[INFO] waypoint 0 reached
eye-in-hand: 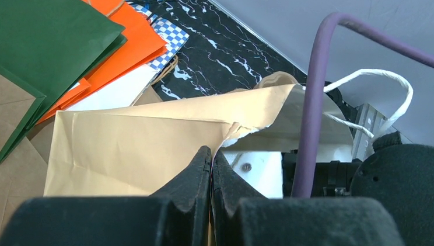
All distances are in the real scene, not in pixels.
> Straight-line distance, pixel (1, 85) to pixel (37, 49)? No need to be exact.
77 millimetres
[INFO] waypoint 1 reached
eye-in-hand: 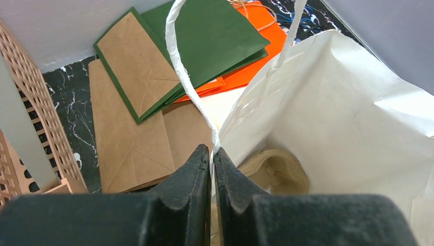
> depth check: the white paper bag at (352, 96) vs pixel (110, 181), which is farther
Pixel (110, 181)
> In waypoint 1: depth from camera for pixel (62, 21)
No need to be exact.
414 millimetres
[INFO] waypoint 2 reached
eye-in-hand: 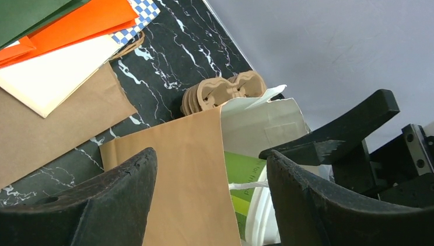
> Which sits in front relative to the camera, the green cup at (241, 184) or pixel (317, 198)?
Pixel (317, 198)
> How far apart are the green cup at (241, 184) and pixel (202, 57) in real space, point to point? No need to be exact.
408 millimetres
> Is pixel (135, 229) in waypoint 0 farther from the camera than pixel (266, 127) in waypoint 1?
No
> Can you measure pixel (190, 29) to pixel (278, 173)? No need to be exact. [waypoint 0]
505 millimetres
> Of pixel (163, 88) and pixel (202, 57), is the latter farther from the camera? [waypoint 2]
Yes
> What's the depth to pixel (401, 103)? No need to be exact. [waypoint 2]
613 millimetres
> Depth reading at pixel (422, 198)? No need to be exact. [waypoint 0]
118 millimetres
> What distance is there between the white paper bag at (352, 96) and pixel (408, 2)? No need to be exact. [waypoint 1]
512 millimetres
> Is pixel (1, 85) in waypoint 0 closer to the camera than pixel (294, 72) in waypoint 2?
Yes
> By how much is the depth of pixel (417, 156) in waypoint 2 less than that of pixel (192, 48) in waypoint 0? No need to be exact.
394 millimetres
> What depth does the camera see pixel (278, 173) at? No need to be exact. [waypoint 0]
159 millimetres
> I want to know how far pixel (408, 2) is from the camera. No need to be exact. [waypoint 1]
541 millimetres
